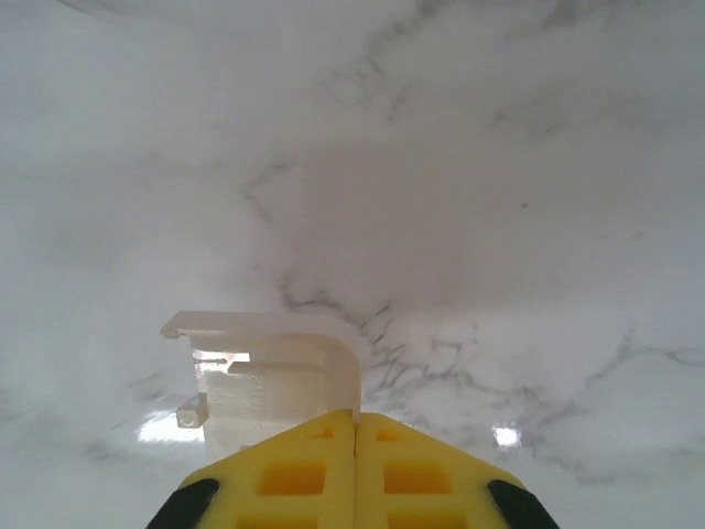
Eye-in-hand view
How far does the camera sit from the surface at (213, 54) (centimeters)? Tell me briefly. Approximately 10 centimetres.
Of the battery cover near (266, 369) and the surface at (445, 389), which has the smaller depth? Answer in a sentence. Pretty sure it's the battery cover near (266, 369).
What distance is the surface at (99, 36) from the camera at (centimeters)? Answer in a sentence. The camera is 10 centimetres from the surface at (99, 36).
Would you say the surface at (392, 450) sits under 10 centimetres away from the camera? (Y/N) Y
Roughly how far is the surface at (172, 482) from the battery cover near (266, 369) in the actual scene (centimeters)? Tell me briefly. 8 centimetres
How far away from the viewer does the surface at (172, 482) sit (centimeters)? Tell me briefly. About 14 centimetres from the camera.
